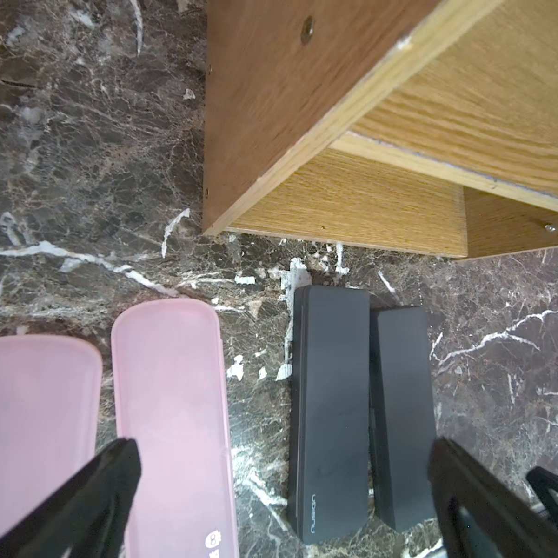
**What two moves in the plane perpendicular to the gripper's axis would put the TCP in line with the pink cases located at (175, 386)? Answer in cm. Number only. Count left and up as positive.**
7.5, -7.4

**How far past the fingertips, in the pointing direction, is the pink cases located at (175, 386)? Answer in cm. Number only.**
10.1

